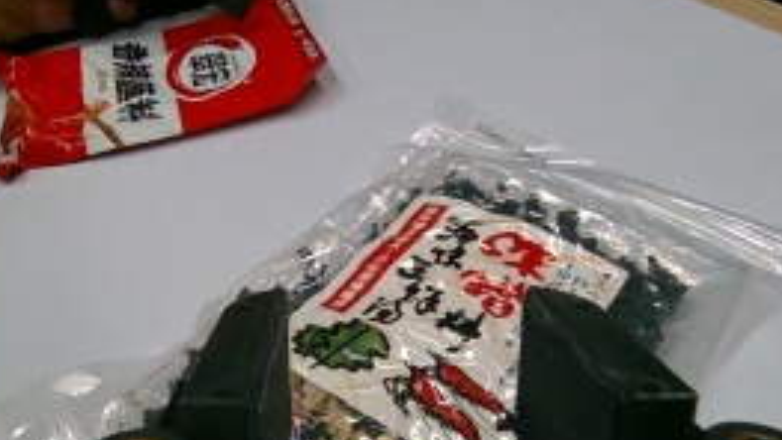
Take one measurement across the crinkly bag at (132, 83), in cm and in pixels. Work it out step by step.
Real size ≈ 20.4 cm
Opposite edges: (4, 119), (311, 33)
Size in pixels = sqrt((311 - 4)^2 + (119 - 33)^2) = 319 px
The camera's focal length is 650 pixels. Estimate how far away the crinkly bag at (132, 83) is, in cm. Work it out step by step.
Depth = focal length * real size / size in pixels = 650 * 20.4 / 319 = 41.6 cm
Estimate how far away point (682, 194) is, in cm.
31.1
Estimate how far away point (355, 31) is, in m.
0.475
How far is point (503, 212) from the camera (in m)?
0.291
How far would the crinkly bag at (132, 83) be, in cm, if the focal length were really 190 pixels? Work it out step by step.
Depth = focal length * real size / size in pixels = 190 * 20.4 / 319 = 12.2 cm
